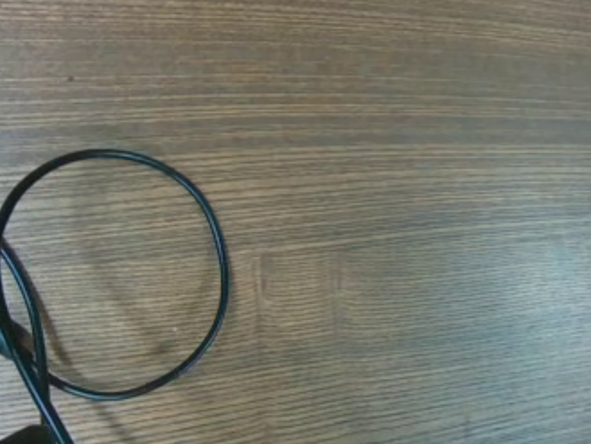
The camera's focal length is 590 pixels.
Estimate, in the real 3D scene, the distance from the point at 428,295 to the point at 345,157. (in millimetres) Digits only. 79
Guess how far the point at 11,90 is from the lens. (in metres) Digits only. 0.24
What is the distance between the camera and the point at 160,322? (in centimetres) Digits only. 25
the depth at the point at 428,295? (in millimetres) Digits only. 283
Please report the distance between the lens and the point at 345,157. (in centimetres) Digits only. 28
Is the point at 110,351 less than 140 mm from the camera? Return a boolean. False
